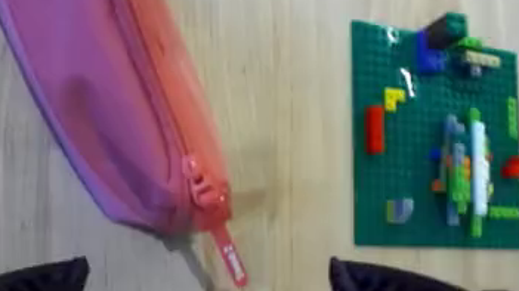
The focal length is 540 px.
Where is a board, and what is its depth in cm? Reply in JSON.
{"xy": [435, 135], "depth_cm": 40.4}
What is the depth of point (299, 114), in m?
0.369
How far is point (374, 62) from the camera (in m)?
0.392
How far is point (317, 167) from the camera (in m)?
0.371
